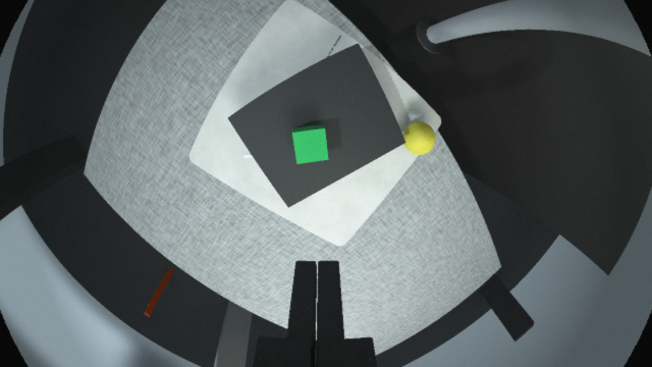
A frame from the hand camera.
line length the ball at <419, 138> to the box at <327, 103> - 7.6 inches
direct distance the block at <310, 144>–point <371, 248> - 14.8 inches
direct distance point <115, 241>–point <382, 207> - 99.9 inches
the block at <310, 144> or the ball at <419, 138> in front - The block
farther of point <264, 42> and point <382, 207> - Point <382, 207>
